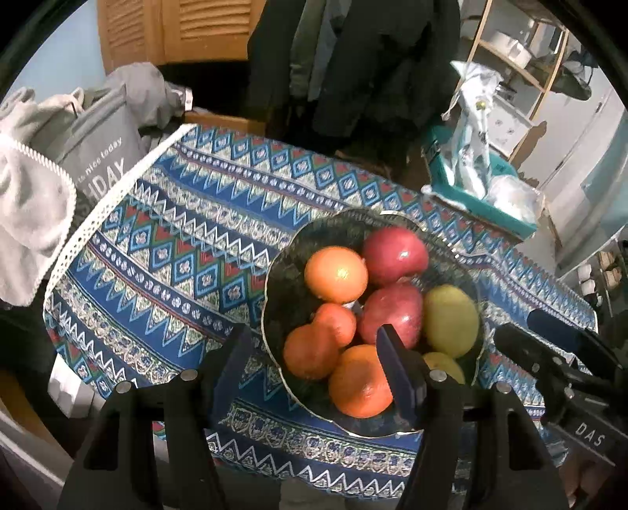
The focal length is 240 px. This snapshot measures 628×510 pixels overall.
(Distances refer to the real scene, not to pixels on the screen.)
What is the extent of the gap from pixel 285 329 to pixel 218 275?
4.27 inches

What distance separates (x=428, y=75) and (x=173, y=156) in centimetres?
53.3

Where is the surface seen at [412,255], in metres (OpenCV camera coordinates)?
(0.104, -0.010, 0.235)

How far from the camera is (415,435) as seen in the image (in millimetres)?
191

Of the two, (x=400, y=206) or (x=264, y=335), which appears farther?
(x=400, y=206)

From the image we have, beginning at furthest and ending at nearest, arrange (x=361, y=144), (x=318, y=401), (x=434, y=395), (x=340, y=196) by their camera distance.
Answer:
(x=361, y=144), (x=340, y=196), (x=318, y=401), (x=434, y=395)

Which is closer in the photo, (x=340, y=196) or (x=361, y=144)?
(x=340, y=196)

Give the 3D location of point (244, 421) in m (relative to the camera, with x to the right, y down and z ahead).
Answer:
(-0.062, 0.142, 0.180)

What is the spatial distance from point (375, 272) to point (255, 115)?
0.658 m

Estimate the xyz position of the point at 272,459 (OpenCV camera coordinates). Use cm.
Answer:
(-3.5, 17.2, 15.9)

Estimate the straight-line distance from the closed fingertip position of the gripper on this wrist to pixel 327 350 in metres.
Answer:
0.064

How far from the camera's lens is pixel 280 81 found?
1.384ft

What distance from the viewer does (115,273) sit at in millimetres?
221

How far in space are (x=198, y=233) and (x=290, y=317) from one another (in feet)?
0.537

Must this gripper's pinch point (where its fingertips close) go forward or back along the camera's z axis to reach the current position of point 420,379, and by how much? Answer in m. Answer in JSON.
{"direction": "back", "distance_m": 0.058}

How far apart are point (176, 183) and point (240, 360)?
0.303 meters

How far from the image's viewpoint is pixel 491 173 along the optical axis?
44.1 cm

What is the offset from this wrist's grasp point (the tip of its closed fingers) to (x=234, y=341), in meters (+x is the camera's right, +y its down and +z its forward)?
(-0.034, -0.001, -0.033)

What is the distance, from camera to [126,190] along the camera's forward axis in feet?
0.845

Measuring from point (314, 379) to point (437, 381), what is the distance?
0.129 meters

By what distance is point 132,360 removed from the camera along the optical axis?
0.177m

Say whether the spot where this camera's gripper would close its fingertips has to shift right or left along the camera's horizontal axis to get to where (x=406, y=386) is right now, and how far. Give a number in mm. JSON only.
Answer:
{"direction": "right", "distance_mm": 34}

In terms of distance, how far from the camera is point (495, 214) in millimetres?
431

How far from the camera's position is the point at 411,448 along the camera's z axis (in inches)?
7.08

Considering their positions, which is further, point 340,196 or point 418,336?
point 340,196

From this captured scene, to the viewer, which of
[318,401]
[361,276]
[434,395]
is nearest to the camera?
[434,395]

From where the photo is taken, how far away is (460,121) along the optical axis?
0.410 m
